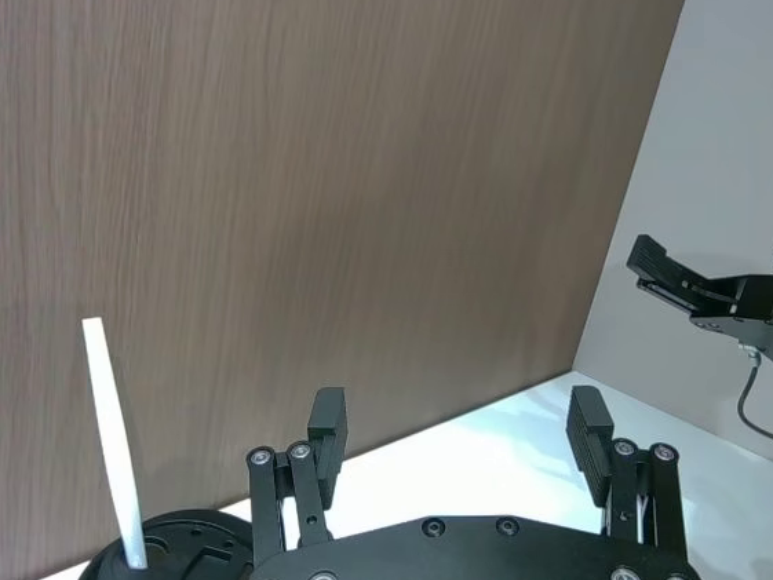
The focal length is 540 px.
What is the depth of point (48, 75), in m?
0.256
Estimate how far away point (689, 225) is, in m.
0.820
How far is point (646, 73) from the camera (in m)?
0.775
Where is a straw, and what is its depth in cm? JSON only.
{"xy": [110, 444], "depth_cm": 22.1}
